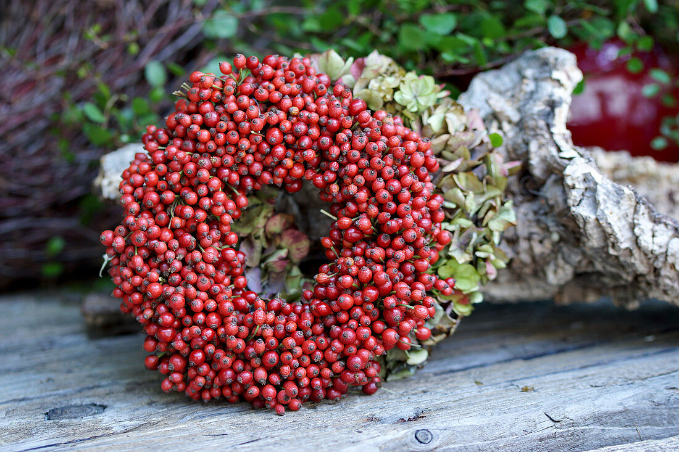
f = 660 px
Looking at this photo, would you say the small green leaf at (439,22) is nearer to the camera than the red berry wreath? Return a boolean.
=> false
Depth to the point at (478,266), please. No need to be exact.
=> about 372mm
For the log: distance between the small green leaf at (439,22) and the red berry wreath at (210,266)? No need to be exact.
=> about 226mm
